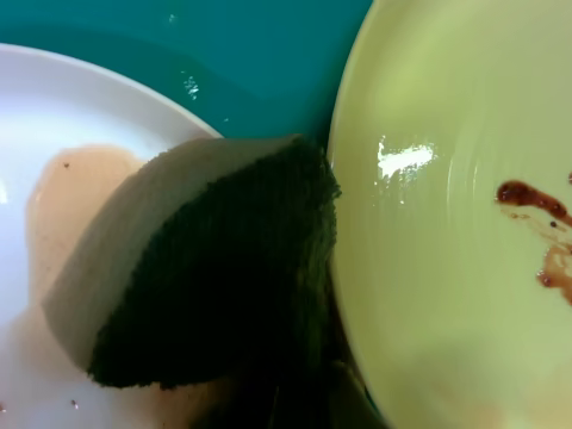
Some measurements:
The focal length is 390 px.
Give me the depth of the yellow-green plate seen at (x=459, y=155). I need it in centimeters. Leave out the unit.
11
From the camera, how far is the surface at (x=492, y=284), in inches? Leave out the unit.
4
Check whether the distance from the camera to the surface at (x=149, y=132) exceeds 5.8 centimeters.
Yes.
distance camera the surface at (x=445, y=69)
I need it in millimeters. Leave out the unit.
108
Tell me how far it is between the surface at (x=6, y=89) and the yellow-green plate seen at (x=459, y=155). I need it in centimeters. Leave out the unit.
12
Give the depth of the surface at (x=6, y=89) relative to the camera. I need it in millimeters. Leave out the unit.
102
